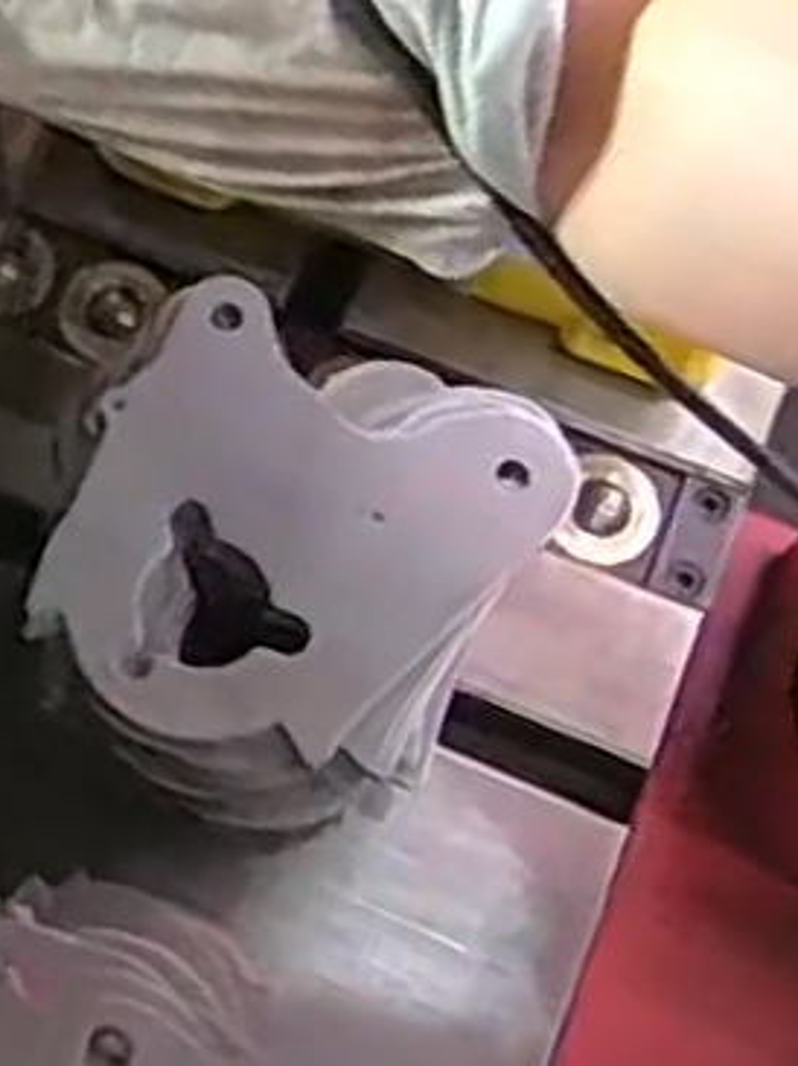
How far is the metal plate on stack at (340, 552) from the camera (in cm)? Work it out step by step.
Opposite edges: (100, 388), (523, 567)
Physical size ≈ 13.4 cm
Size in pixels = √((523 - 100)² + (567 - 388)²) = 459 px
Focal length ≈ 1800 px
Depth = focal length · physical size / size in pixels = 1800 · 13.4 / 459 = 52.5 cm
